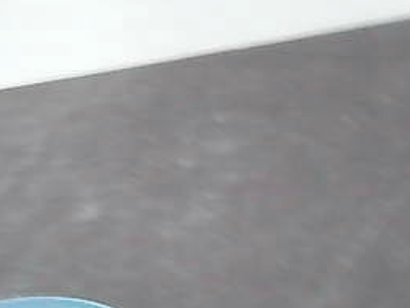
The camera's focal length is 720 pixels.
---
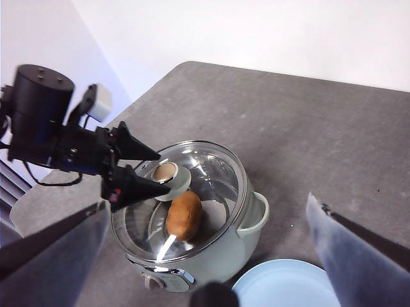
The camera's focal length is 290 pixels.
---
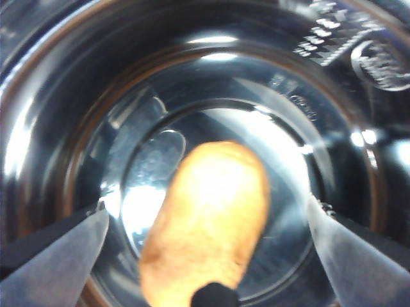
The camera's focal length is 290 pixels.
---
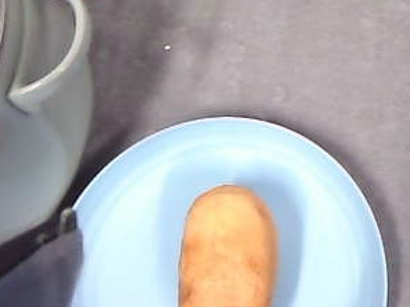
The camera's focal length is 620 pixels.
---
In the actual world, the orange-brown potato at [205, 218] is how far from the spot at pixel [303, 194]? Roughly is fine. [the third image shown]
roughly 10 cm

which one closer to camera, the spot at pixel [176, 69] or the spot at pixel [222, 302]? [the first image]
The spot at pixel [222, 302], it seems.

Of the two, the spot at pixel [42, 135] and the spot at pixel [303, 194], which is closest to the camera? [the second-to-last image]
The spot at pixel [42, 135], I think.

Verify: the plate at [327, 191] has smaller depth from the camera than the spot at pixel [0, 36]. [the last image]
No

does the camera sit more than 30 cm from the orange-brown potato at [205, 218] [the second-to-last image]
No

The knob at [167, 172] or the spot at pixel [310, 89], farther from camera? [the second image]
The spot at pixel [310, 89], I'd say.

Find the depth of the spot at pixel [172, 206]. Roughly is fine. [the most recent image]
That's 42 cm.

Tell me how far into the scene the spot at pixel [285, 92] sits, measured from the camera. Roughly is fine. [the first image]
I'd estimate 63 cm.

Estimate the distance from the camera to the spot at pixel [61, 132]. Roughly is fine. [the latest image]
Close to 38 cm.

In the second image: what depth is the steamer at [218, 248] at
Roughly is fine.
42 cm from the camera.

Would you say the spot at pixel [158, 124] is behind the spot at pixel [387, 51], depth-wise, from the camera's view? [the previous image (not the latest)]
Yes

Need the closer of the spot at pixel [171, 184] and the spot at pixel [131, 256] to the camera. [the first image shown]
The spot at pixel [131, 256] is the nearer one.

